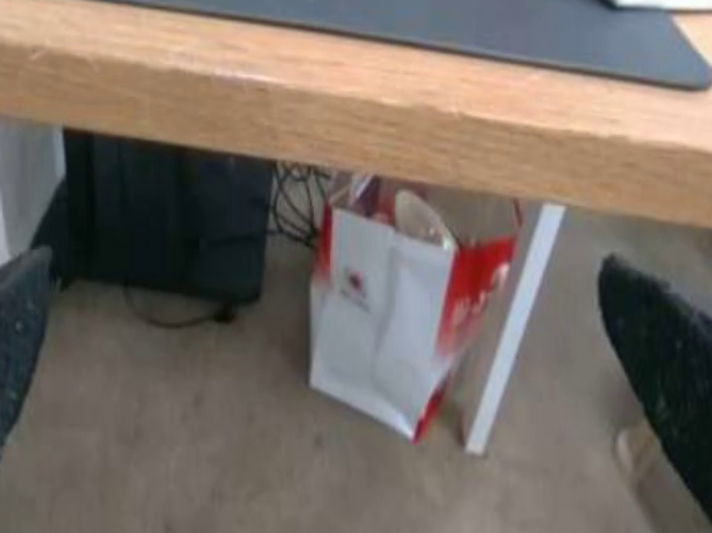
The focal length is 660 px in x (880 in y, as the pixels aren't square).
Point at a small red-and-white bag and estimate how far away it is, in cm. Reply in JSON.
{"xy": [403, 306], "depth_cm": 104.5}
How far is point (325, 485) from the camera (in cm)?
110.4
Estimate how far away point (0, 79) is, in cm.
21.7
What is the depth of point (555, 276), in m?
1.472
